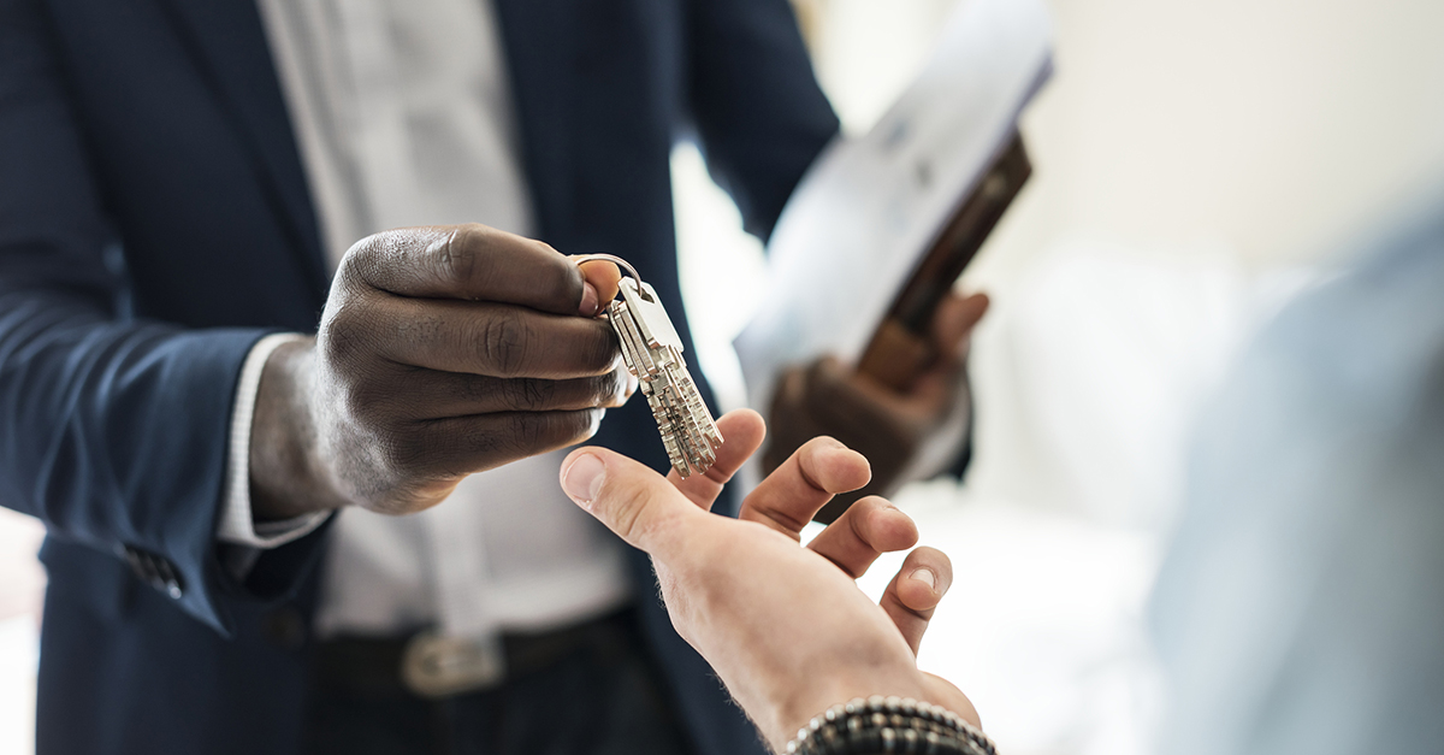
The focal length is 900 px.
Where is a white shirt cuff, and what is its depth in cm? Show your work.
Location: (241, 460)
Opposite edges: (255, 342), (255, 547)
Size in the image = 547 − 342 = 205 px
Physical size ≈ 7.7 cm
Depth = focal length × physical size ÷ size in the image = 900 × 7.7 ÷ 205 = 33.8 cm
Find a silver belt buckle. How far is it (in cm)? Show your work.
Location: (453, 664)
Opposite edges: (402, 666), (506, 662)
Size in the image = √((506 − 402)² + (666 − 662)²) = 104 px
Physical size ≈ 5.4 cm
Depth = focal length × physical size ÷ size in the image = 900 × 5.4 ÷ 104 = 46.7 cm
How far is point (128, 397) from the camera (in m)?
0.350
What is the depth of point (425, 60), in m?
0.408
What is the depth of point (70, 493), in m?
0.367
